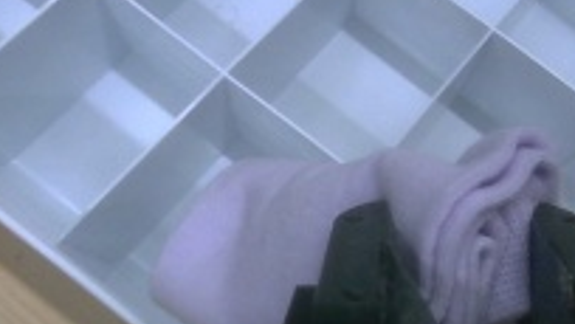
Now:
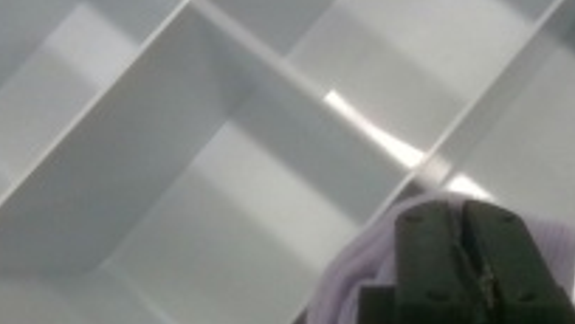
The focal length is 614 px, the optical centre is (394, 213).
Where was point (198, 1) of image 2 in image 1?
[227, 78]
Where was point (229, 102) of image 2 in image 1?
[226, 142]
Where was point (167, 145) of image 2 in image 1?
[187, 169]
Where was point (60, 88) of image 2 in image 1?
[95, 130]
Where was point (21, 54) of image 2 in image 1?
[67, 105]
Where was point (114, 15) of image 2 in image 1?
[137, 79]
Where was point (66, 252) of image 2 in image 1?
[116, 240]
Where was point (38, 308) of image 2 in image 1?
[109, 272]
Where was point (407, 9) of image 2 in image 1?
[346, 84]
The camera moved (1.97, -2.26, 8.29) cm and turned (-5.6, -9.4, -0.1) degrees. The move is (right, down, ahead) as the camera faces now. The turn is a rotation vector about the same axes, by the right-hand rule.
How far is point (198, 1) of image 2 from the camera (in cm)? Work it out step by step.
Same point in image 1: (227, 78)
Lens distortion: small
Without the rotation = (227, 78) rotated by (5.6, 9.4, 0.1) degrees = (329, 18)
Parallax in x = 329 - 198 = 131 px
Pixels from centre = 329 - 394 = -65 px
Depth = (focal length · move right - pixels from centre · move ahead) / parallax = (614 · 1.97 - (-65) · 8.29) / 131 = (1209.58 - (-538.85)) / 131 = 1748.43 / 131 = 13.3 cm
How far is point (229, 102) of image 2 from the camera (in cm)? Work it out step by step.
Same point in image 1: (226, 142)
Lens distortion: small
Without the rotation = (226, 142) rotated by (5.6, 9.4, 0.1) degrees = (329, 83)
Parallax in x = 329 - 229 = 100 px
Pixels from centre = 329 - 394 = -65 px
Depth = (focal length · move right - pixels from centre · move ahead) / parallax = (614 · 1.97 - (-65) · 8.29) / 100 = (1209.58 - (-538.85)) / 100 = 1748.43 / 100 = 17.5 cm
